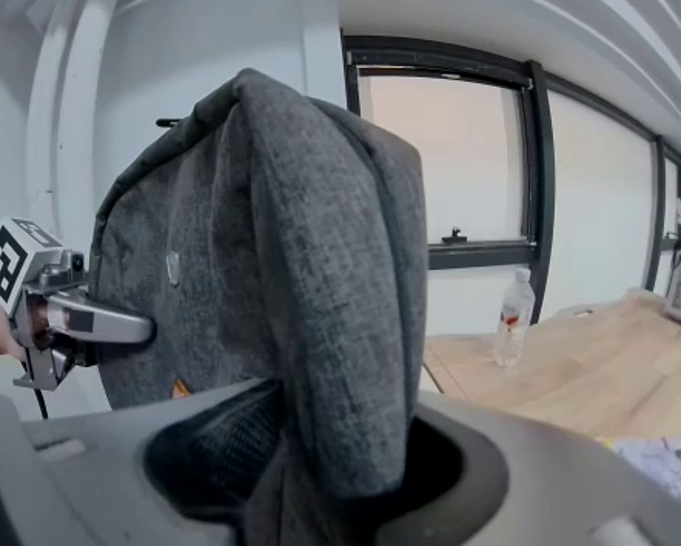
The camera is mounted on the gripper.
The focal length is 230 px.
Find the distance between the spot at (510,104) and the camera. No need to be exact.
Estimated at 80 cm.
